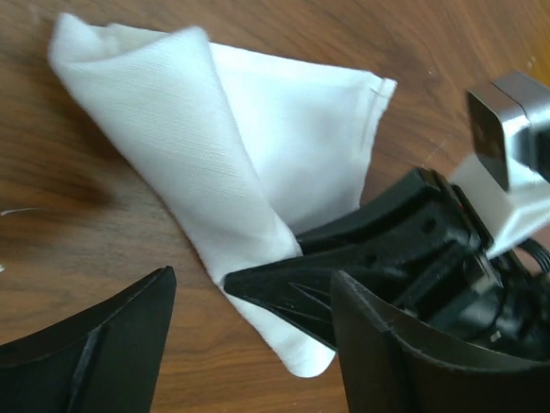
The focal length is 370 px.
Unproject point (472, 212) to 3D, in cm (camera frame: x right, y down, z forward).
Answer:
(9.6, 0.3, 17.9)

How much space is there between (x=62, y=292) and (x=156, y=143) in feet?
0.295

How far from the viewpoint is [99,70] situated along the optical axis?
12.6 cm

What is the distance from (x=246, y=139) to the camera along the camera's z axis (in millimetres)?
200

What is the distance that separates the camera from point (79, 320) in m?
0.089

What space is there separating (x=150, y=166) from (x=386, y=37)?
170 mm

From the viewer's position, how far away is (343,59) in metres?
0.219

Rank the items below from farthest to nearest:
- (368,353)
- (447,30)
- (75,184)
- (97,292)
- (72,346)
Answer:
(447,30) → (97,292) → (75,184) → (368,353) → (72,346)

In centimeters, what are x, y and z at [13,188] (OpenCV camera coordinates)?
(-10.6, -0.7, 14.8)

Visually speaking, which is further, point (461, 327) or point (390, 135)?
point (390, 135)

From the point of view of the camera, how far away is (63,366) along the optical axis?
6.7cm

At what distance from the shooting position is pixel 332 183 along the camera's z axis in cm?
25.0

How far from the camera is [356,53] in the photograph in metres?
0.223

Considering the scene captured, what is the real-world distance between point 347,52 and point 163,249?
154mm

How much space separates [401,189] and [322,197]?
64mm

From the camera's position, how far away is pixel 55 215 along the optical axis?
0.159 metres

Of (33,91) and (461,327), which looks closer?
(33,91)

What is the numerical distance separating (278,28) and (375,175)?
0.130m

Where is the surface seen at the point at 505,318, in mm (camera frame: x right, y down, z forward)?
(120, 59, 190)

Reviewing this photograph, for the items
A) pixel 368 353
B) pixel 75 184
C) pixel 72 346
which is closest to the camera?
pixel 72 346

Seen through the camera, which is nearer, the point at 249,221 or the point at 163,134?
the point at 163,134

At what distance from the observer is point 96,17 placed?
0.473 feet
